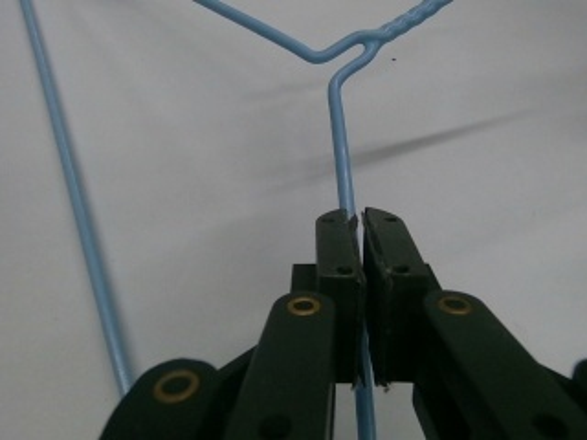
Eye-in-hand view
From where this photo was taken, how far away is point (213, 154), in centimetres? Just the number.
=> 16.4
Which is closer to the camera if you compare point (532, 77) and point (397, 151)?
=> point (397, 151)
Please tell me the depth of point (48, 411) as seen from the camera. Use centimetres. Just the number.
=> 11.6
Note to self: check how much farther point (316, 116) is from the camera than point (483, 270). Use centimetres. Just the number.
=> 3.1
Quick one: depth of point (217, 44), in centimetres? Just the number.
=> 19.7
